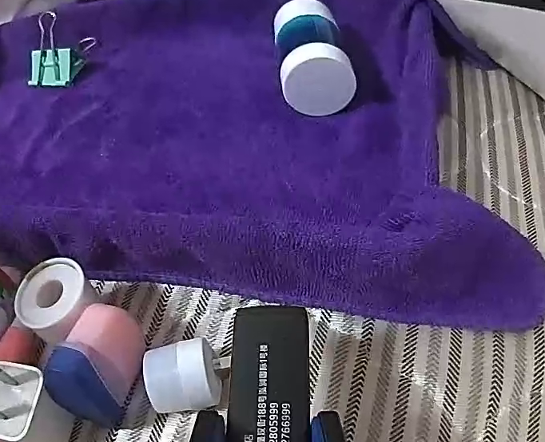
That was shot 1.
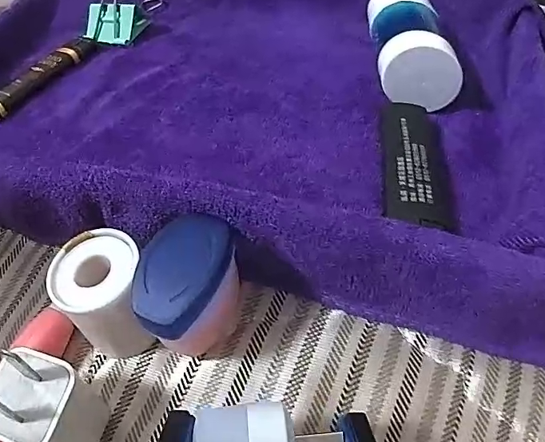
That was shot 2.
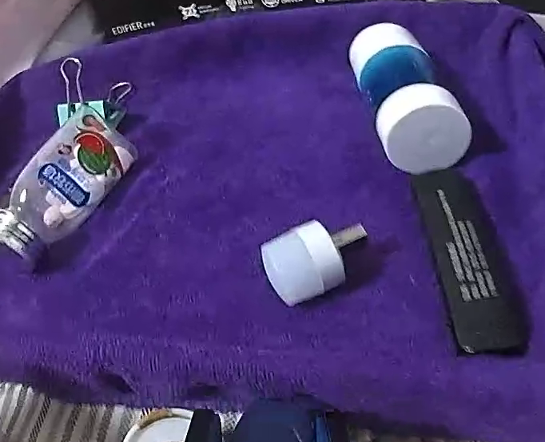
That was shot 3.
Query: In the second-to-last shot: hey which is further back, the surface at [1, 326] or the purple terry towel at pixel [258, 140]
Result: purple terry towel at pixel [258, 140]
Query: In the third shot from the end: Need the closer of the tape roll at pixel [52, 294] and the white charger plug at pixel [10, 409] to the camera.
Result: white charger plug
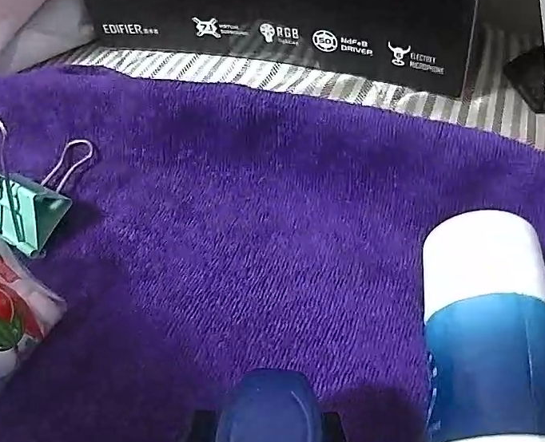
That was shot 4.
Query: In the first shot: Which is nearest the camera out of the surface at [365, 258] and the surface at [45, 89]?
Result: surface at [365, 258]
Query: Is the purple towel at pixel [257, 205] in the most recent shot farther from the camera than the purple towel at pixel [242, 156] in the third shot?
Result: no
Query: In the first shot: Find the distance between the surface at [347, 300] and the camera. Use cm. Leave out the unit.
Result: 16.5
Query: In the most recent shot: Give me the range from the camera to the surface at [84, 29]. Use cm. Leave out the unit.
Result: 27.2
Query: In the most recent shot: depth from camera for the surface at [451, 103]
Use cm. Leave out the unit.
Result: 21.0
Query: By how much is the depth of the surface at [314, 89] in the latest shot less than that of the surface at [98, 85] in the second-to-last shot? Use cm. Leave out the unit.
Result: 7.9
